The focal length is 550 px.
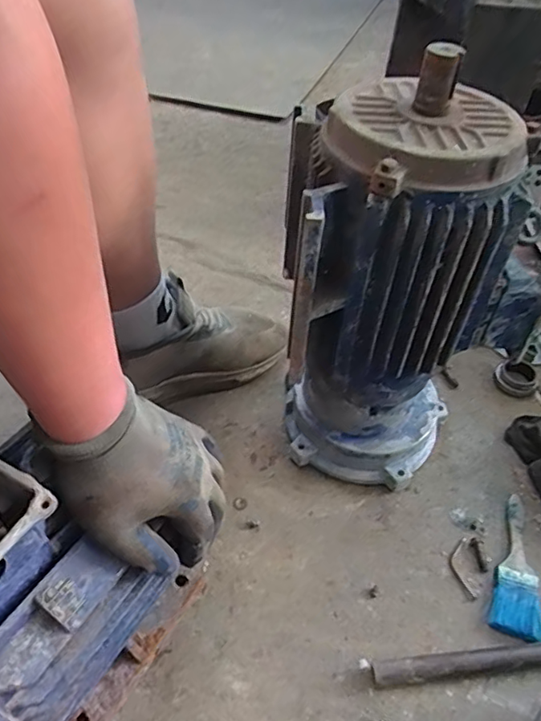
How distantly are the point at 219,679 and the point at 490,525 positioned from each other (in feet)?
1.05

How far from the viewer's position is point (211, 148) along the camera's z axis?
49.44 inches

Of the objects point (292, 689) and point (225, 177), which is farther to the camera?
point (225, 177)

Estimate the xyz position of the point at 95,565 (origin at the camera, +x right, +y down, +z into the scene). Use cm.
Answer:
(-12.2, 14.3, 38.4)

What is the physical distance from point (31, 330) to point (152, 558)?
0.620 ft

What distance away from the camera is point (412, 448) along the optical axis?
596 mm

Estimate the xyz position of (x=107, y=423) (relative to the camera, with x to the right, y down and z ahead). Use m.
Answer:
(-0.106, 0.041, 0.360)

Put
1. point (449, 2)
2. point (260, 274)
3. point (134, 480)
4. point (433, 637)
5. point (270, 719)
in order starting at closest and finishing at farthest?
point (134, 480)
point (270, 719)
point (433, 637)
point (449, 2)
point (260, 274)

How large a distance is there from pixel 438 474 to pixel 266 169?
2.648ft

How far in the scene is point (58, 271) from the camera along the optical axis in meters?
0.28

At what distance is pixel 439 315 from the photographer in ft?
1.45

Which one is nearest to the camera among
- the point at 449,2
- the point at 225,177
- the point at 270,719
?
the point at 270,719

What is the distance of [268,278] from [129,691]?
59.7cm

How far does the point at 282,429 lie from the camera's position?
671mm

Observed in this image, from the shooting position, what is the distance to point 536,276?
0.47m

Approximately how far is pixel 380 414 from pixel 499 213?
0.25m

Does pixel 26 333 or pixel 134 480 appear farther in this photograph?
pixel 134 480

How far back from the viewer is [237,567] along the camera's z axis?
0.55 metres

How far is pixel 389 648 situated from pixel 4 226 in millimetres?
473

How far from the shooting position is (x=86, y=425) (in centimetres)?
34.8

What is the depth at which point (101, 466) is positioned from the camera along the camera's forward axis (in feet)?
1.20

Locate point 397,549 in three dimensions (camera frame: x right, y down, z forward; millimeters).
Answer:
(133, 198, 569)

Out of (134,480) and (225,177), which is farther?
(225,177)
